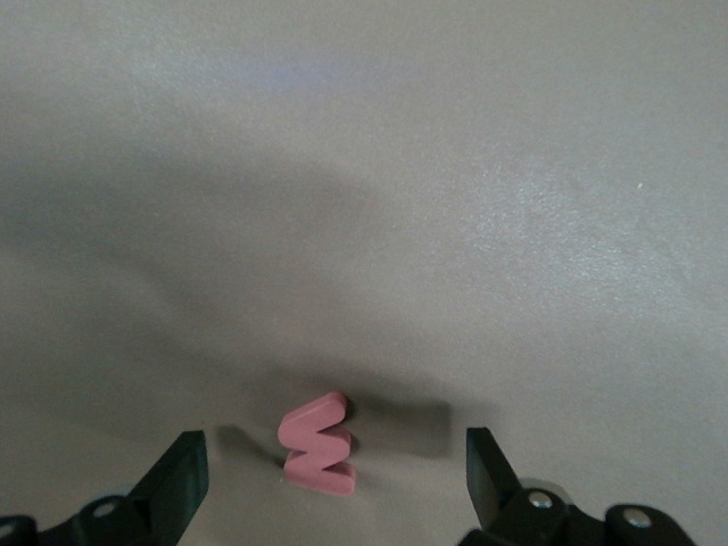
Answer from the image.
**Say how far the spot at pixel <157, 378> is from the pink letter at <316, 441>. Use cm.**
6 cm.

**If I drew a straight line from the spot at pixel <476, 275> to the spot at pixel <160, 105>, how long would it be? Use cm.**
12 cm.

**How far back from the lens is the spot at pixel <33, 422>? Use cm.**
16 cm.

**depth of the pink letter at <316, 441>
Use cm.**
15 cm.

**What's the distance to the spot at pixel <280, 61> from the camera position? Use cm.**
14 cm.

**Under 8.2 cm from the camera, the spot at pixel <160, 105>?**
No.

